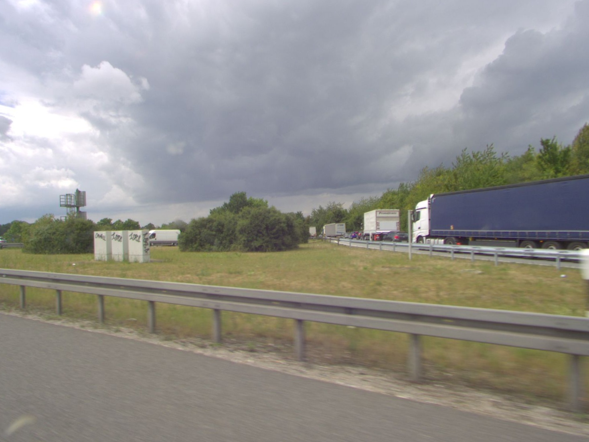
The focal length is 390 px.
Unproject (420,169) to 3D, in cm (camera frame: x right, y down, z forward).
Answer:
(2336, -914, 7533)

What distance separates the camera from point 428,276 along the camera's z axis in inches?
527

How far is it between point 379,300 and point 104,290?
5.93 meters

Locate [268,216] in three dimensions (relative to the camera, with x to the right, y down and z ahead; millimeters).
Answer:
(-2099, -321, 30952)

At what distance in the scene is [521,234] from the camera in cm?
2223

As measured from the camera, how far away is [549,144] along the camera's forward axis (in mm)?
31642

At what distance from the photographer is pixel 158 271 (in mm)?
16375

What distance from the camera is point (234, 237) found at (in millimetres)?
33235

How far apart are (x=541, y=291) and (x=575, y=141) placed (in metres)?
28.7

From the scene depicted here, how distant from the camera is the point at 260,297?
31.8ft

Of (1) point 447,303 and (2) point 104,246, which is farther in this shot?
(2) point 104,246

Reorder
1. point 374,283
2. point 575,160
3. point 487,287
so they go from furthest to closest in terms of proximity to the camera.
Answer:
point 575,160 → point 374,283 → point 487,287

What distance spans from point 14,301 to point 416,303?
916 cm

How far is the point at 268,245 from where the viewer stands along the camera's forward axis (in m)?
30.6

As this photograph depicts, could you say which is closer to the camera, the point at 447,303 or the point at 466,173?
the point at 447,303

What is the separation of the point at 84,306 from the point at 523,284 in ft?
38.0

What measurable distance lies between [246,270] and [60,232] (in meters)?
26.2

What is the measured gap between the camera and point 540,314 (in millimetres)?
7953

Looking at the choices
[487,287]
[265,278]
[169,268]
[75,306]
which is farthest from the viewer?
[169,268]

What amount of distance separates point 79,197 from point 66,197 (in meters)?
1.66

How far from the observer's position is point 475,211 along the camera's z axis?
2537cm

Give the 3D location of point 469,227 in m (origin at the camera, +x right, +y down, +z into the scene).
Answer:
(11.07, 0.43, 25.80)
